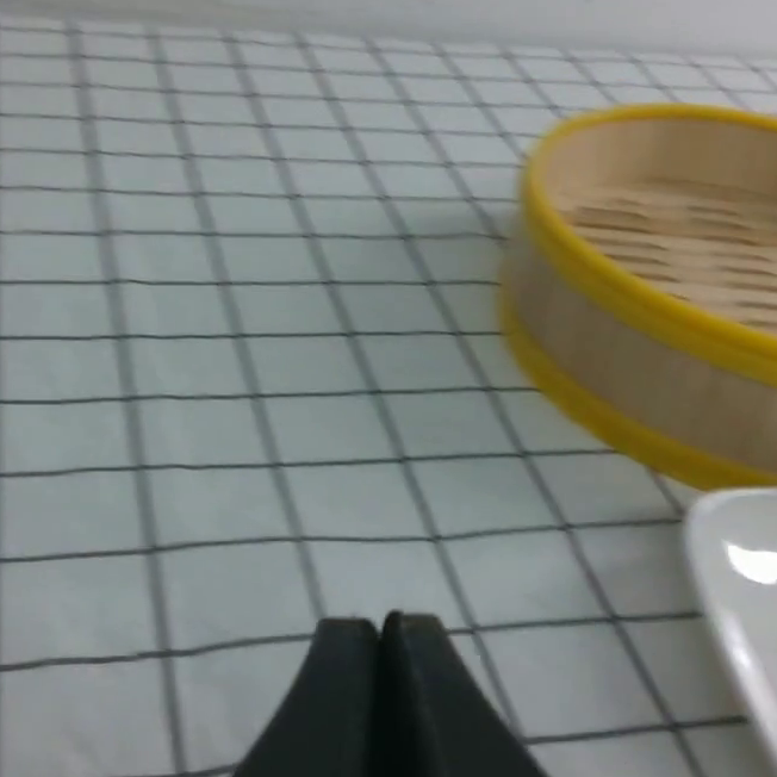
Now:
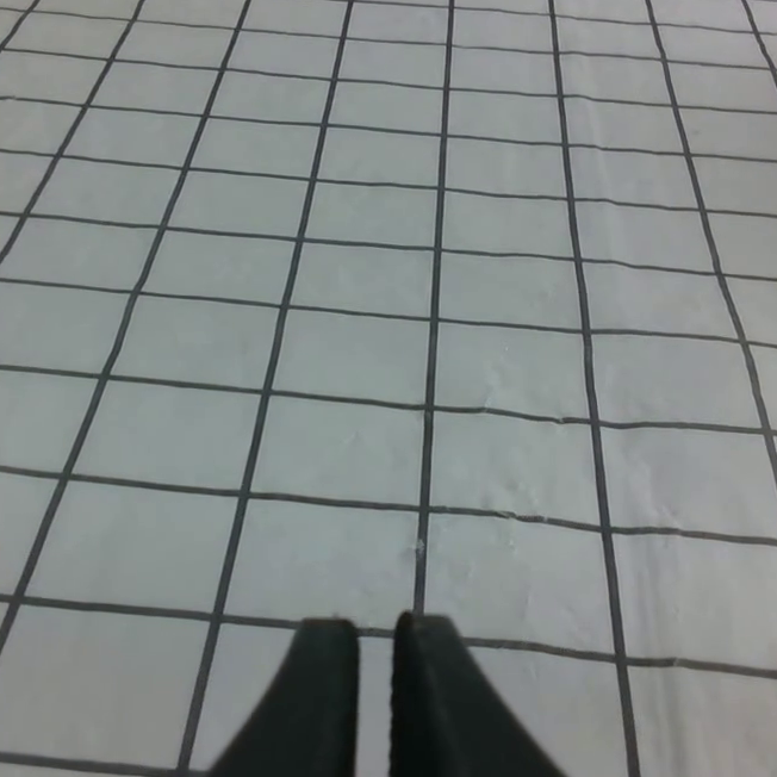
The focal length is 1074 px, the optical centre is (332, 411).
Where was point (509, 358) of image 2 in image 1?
[69, 599]
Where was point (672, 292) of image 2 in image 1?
[230, 493]
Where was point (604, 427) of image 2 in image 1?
[171, 663]
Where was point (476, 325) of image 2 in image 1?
[32, 566]
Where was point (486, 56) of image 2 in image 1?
[35, 242]
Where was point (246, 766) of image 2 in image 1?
on the gripper
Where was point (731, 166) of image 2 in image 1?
[280, 344]
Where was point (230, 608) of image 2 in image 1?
out of view
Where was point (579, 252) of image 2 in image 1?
[138, 460]
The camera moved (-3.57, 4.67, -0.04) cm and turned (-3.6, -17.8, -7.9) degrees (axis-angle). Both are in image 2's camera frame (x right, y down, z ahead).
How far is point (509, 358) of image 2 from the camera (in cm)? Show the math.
Same point in image 1: (69, 599)
Lens distortion: small
With the camera's turn undone = (69, 599) rotated by (3.6, 17.8, 7.9) degrees = (390, 512)
Shift in y = 512 − 358 = 154 px
Pixels from centre = 512 − 411 = 101 px
Depth = (focal length × move down − pixels from centre × move ahead) ÷ shift = (1074 × 4.67 − 101 × (-0.04)) ÷ 154 = (5015.58 − (-4.04)) ÷ 154 = 5019.62 ÷ 154 = 32.6 cm
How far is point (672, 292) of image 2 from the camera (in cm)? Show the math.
Same point in image 1: (230, 493)
Lens distortion: small
With the camera's turn undone = (230, 493) rotated by (3.6, 17.8, 7.9) degrees = (561, 434)
Shift in y = 434 − 292 = 142 px
Pixels from centre = 434 − 411 = 23 px
Depth = (focal length × move down − pixels from centre × move ahead) ÷ shift = (1074 × 4.67 − 23 × (-0.04)) ÷ 142 = (5015.58 − (-0.92)) ÷ 142 = 5016.5 ÷ 142 = 35.3 cm
